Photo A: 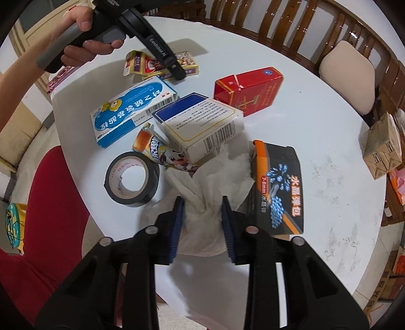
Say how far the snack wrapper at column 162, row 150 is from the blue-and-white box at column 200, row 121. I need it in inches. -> 1.6 inches.
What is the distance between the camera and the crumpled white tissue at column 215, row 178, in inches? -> 4.8 inches.
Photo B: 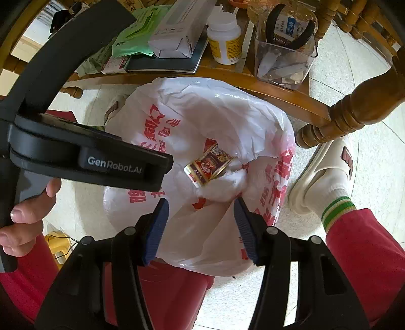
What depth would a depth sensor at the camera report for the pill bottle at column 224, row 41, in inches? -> 6.4 inches.
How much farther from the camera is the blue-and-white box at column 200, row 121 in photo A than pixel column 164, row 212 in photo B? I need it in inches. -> 0.9 inches.
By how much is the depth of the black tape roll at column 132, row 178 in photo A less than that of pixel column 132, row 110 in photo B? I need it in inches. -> 1.5 inches.
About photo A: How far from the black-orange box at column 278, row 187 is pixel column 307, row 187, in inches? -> 2.4 inches.
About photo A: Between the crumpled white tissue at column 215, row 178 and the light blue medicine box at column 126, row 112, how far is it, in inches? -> 5.1 inches.
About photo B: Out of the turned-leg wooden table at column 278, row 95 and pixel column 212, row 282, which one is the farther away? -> Pixel column 212, row 282.
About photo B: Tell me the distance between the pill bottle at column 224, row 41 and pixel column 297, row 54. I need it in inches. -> 3.8 inches.
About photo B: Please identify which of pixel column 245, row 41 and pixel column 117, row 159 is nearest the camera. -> Pixel column 117, row 159.
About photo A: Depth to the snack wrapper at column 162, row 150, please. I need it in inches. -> 5.2 inches.
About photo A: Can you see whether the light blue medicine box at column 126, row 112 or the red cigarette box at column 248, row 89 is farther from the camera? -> The light blue medicine box.
